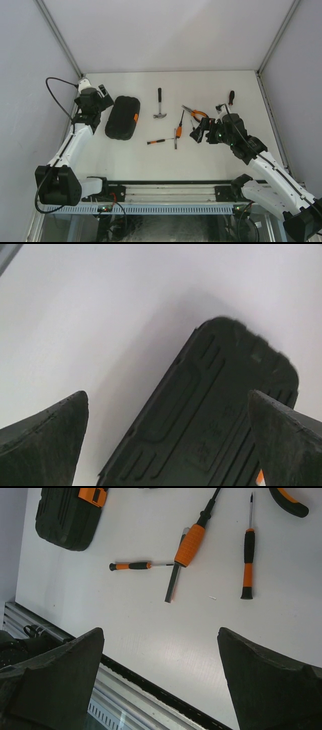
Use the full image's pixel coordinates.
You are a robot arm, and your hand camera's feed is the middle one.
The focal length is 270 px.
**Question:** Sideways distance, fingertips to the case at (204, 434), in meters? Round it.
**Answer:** 0.04 right

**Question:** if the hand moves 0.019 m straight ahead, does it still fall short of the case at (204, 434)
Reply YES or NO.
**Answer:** YES

